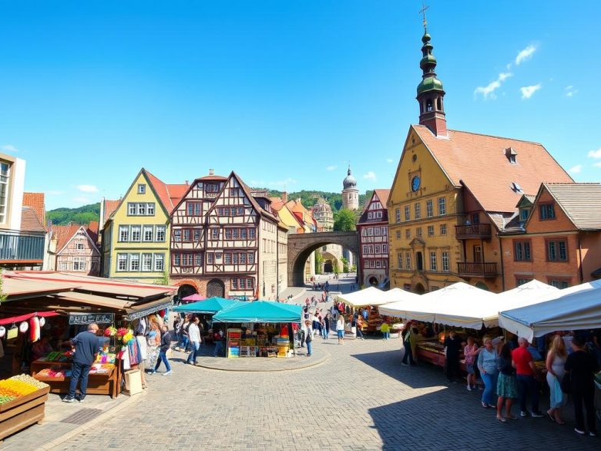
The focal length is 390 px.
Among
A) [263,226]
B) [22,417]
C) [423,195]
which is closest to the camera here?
[22,417]

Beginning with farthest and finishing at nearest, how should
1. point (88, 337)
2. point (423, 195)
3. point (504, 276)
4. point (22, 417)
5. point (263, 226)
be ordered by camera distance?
point (263, 226)
point (423, 195)
point (504, 276)
point (88, 337)
point (22, 417)

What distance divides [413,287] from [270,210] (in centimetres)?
1914

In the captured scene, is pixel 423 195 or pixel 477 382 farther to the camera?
pixel 423 195

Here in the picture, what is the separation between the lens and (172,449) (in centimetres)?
666

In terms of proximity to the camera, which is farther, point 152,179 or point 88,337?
point 152,179

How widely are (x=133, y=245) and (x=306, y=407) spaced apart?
32.3 meters

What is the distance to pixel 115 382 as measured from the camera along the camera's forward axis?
9.71 m

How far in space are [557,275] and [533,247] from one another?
87.1 inches

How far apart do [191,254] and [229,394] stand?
28.7m

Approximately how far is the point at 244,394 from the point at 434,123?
3175 cm

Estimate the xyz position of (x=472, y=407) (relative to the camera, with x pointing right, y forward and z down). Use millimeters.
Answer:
(3948, 8875, 4167)

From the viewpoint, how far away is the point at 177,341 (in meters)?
19.1

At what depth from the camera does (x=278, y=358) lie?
1533 cm

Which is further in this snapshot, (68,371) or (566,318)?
(68,371)

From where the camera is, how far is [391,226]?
3882cm

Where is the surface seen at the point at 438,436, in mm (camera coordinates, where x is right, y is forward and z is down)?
(2562, 7170, 3909)

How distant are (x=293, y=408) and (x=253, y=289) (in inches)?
1126

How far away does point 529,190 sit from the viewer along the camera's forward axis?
105ft

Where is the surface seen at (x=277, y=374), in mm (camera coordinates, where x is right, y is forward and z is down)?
(-759, 12978, 4978)

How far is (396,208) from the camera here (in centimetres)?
3810

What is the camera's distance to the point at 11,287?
8.33 m

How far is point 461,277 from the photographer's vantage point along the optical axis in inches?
1126
